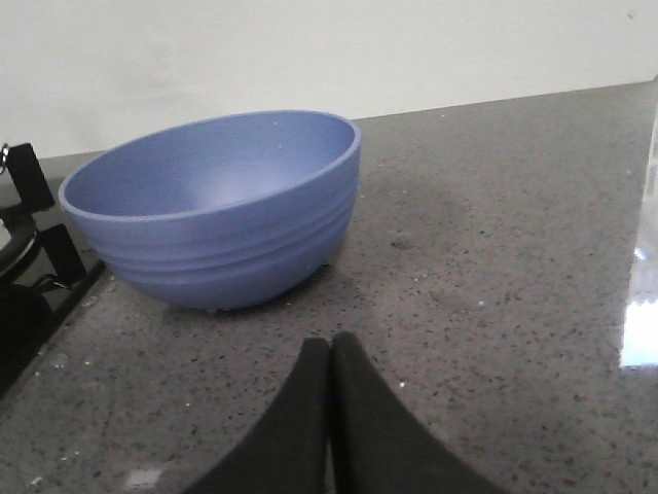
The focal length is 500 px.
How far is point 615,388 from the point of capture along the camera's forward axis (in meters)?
0.184

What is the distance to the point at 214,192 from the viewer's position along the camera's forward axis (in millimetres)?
324

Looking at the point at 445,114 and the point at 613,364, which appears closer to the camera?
the point at 613,364

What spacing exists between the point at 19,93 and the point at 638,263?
0.607m

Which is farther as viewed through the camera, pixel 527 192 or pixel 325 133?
pixel 527 192

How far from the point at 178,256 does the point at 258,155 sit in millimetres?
138

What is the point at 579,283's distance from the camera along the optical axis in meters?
0.241

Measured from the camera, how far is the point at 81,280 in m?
0.304

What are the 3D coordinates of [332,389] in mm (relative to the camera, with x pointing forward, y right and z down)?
(91, 0, 28)

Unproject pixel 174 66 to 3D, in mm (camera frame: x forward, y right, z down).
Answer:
(540, -169, -181)

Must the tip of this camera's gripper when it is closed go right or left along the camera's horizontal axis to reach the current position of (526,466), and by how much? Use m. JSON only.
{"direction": "right", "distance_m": 0.061}

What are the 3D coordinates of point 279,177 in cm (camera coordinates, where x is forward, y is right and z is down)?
(32.5, -3.5, -3.8)

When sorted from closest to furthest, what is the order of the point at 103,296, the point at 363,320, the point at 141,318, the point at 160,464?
the point at 160,464 < the point at 363,320 < the point at 141,318 < the point at 103,296

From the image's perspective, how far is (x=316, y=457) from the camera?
0.069 m

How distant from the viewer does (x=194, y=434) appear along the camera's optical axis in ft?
0.629

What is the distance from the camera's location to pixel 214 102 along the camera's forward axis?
1.826 ft

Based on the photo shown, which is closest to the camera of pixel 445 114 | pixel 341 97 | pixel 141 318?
pixel 141 318

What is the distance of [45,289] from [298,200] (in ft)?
0.628

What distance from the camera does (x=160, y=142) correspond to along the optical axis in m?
0.305

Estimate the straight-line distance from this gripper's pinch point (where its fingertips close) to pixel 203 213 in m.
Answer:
0.096

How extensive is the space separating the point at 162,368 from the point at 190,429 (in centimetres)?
4.3

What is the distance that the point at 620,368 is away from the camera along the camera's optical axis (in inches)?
7.53

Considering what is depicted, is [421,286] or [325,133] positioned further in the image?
[325,133]

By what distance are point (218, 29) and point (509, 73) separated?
0.307 metres

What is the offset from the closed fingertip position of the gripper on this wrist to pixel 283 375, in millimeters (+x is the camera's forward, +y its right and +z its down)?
(96, -22, 27)

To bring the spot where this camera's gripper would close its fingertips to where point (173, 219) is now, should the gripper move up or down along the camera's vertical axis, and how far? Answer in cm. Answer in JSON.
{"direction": "up", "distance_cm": 3.8}

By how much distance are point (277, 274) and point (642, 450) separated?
146 mm
